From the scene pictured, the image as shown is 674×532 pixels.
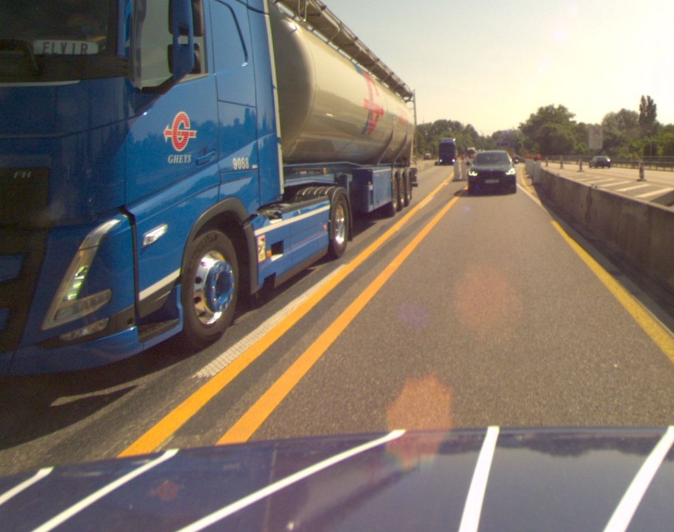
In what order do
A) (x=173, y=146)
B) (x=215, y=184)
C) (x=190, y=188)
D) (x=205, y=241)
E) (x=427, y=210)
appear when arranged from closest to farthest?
1. (x=173, y=146)
2. (x=190, y=188)
3. (x=215, y=184)
4. (x=205, y=241)
5. (x=427, y=210)

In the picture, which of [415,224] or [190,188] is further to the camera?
[415,224]

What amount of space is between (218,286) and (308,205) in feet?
11.0

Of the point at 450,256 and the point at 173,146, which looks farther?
the point at 450,256

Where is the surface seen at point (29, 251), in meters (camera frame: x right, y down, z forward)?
(-1.70, -0.13, 3.82)

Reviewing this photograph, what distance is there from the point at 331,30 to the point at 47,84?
564cm

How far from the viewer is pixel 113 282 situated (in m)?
3.94

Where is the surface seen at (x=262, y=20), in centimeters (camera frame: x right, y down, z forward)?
(-76, -251, 562)

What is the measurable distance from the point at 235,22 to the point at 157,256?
2430 millimetres

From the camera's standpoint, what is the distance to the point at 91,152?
3734 mm

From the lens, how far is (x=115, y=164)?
12.5 ft

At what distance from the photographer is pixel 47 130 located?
369cm

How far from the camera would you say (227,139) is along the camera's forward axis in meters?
5.03

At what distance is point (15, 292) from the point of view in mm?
3937

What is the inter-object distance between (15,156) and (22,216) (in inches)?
14.2

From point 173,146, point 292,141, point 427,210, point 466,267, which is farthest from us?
point 427,210

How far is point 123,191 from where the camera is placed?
3.92 meters

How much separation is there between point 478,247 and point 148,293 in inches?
248

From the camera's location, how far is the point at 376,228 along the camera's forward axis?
41.4 feet

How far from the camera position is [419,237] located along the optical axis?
1075 cm

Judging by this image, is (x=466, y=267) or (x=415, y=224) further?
(x=415, y=224)

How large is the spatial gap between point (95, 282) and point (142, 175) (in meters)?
0.72

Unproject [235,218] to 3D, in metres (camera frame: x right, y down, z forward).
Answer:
(-0.84, -0.44, 5.27)
